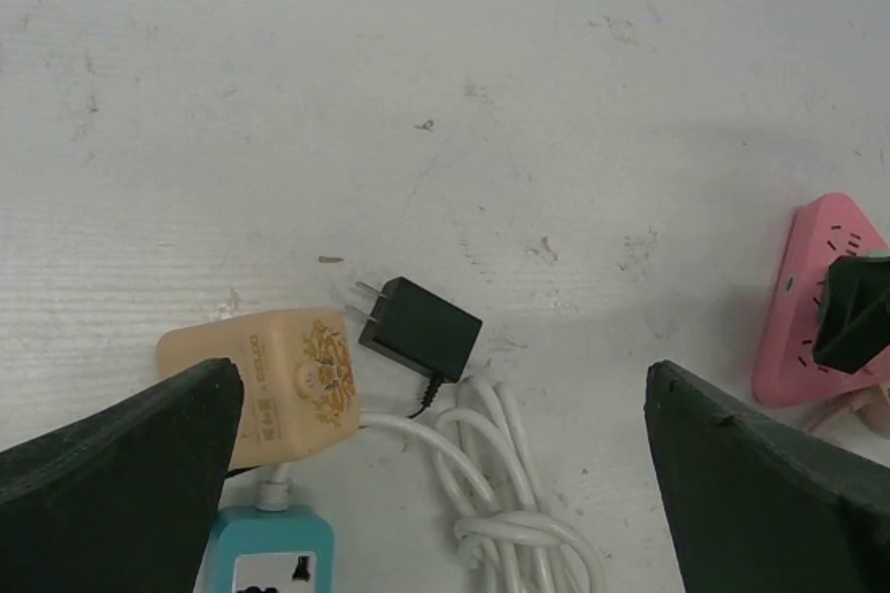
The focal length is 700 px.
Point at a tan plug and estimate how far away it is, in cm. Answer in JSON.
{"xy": [284, 345], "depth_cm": 25.6}
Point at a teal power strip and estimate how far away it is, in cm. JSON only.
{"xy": [270, 559], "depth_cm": 28.8}
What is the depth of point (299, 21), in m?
0.354
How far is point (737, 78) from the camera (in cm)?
48.7
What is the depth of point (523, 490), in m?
0.354
